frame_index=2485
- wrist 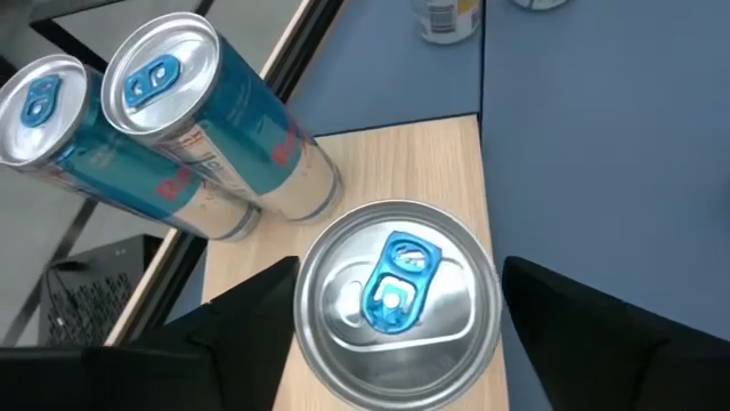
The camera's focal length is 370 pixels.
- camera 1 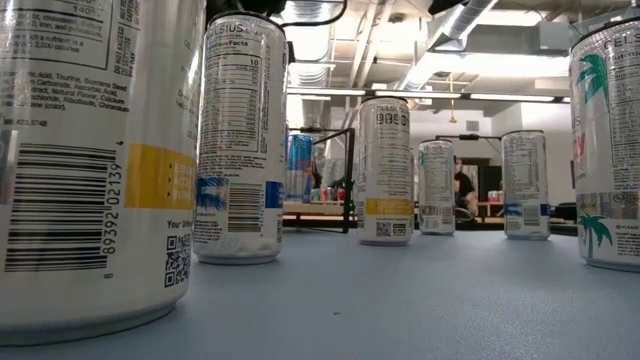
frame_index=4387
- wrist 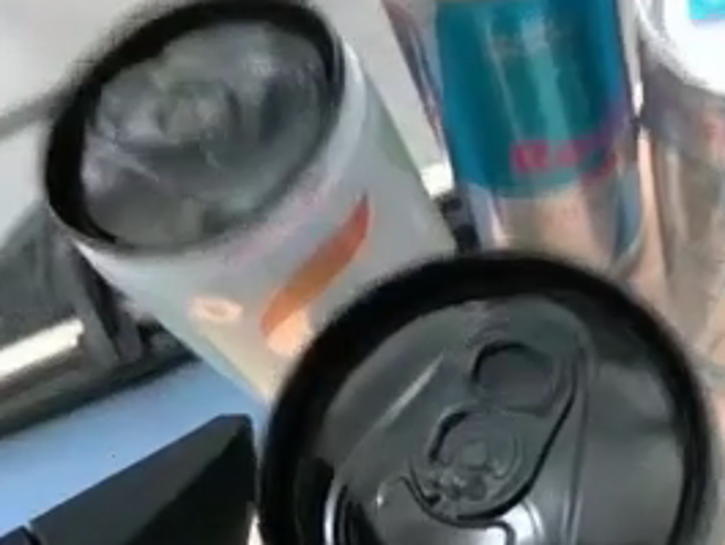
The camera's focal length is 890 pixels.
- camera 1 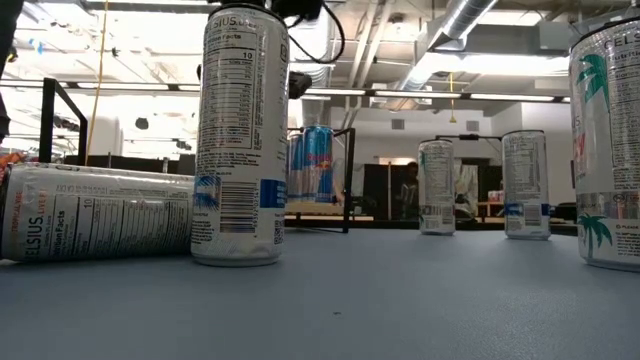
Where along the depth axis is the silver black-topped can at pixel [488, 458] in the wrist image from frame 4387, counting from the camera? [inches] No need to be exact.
Approximately 4 in
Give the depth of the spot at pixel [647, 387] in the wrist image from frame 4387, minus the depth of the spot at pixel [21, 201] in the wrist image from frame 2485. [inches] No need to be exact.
-60 in
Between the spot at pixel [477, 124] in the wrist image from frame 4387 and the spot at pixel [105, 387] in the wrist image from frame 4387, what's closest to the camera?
The spot at pixel [477, 124] in the wrist image from frame 4387
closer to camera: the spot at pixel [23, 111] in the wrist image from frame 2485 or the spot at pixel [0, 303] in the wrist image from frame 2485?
The spot at pixel [23, 111] in the wrist image from frame 2485
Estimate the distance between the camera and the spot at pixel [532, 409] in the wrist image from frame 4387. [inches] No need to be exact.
Approximately 4 in
